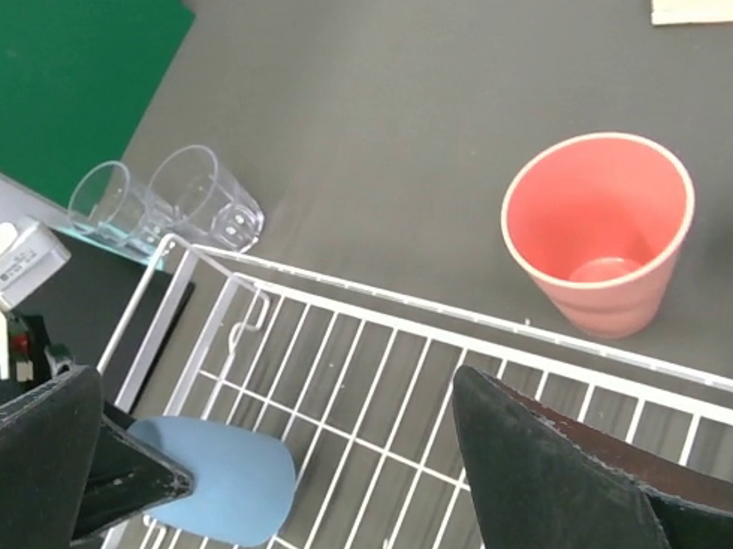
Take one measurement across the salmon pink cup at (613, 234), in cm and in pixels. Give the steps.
Actual size ≈ 8.7 cm
Opposite edges: (505, 194), (675, 258)
Size in the image = √((675 - 505)² + (258 - 194)²) = 182 px
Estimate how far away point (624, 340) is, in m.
0.379
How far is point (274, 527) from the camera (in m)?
0.405
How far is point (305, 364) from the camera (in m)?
0.497
